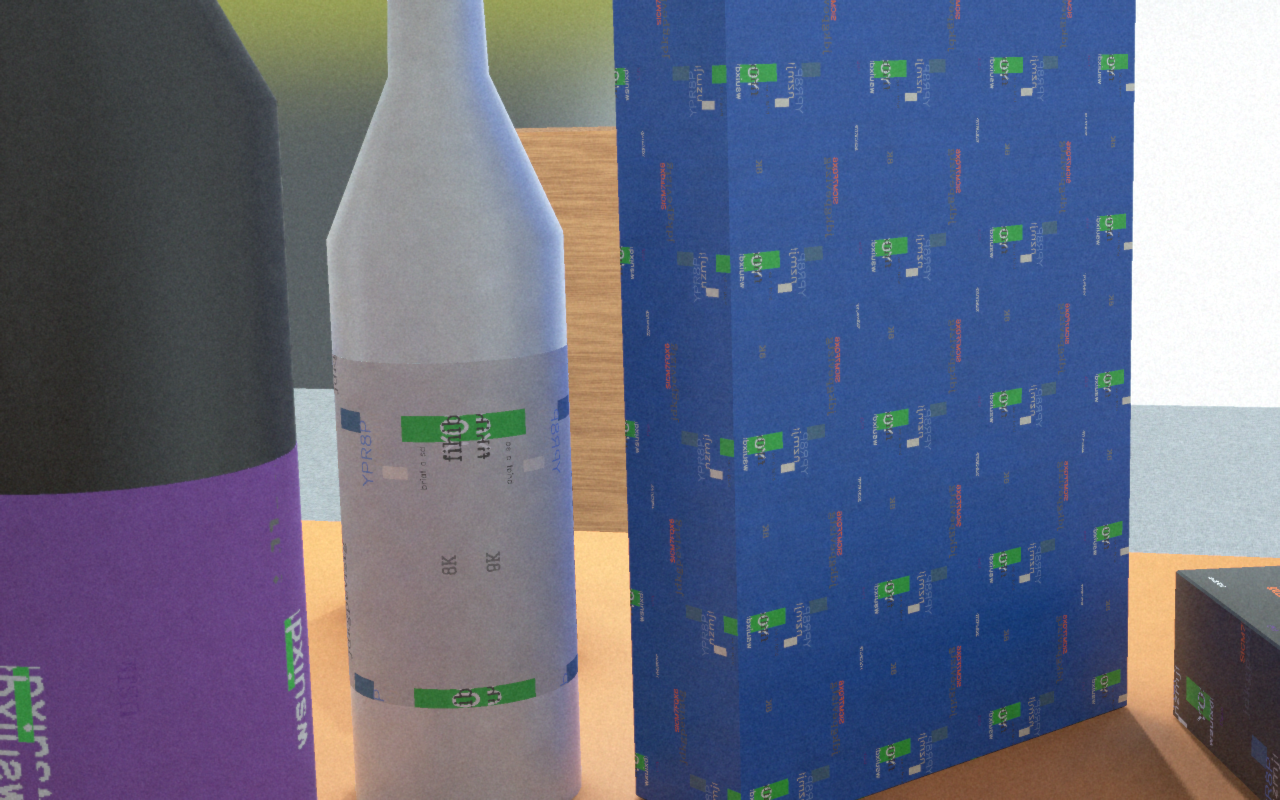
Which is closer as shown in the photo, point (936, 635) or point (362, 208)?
point (362, 208)

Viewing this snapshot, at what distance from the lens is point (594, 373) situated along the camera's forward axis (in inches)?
95.81

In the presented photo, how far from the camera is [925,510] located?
65.8 centimetres

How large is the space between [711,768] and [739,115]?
203 millimetres

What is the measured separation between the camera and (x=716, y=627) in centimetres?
61.8

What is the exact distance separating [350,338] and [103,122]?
0.752 ft

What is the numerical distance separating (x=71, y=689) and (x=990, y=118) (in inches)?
14.50

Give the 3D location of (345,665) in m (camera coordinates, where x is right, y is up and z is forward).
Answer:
(-0.120, -0.109, 0.819)

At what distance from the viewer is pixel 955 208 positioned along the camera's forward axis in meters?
0.65

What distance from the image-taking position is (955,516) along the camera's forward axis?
0.67m

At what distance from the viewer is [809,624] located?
0.63 m

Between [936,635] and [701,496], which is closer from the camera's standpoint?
[701,496]

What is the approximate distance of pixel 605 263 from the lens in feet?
7.90

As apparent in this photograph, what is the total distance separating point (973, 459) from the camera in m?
0.67

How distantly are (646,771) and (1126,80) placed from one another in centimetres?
29.0

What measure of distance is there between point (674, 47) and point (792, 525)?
0.494ft

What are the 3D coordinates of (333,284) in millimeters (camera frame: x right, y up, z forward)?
(-97, 36, 632)

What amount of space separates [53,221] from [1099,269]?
0.41 metres

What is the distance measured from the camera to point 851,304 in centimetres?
62.6

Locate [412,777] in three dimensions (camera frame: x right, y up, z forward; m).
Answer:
(-0.073, -0.120, 0.639)
